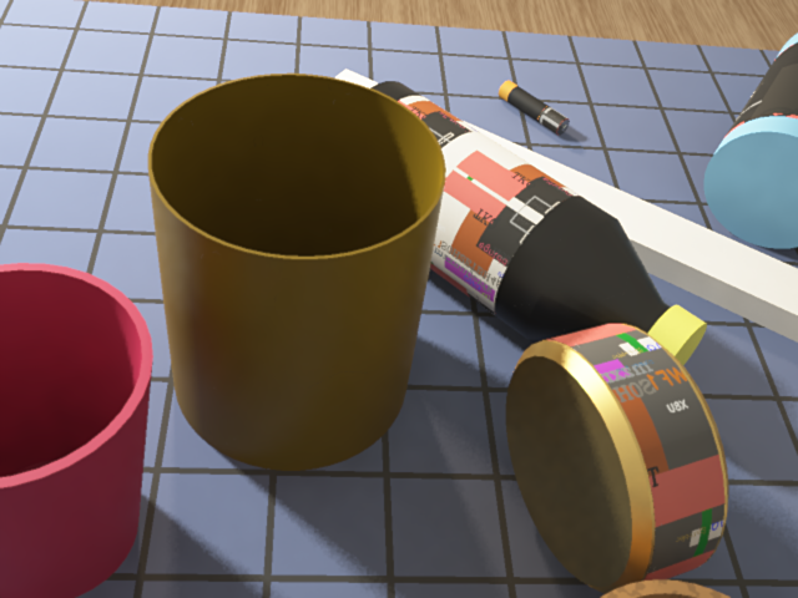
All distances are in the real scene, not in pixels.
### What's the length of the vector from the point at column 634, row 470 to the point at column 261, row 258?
Roughly 12.3 cm.

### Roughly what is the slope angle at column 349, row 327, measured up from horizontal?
Roughly 90 degrees.

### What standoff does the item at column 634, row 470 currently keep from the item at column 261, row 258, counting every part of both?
Roughly 3.7 cm.

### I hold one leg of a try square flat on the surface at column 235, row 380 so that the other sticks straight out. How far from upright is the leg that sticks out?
Roughly 90 degrees.

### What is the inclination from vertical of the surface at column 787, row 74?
Roughly 52 degrees.

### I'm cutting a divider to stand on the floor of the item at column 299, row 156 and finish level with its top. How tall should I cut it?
Roughly 10.4 cm.

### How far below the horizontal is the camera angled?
Roughly 46 degrees.

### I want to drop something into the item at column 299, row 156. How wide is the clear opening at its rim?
Roughly 9.2 cm.

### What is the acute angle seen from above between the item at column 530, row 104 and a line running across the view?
Roughly 47 degrees.

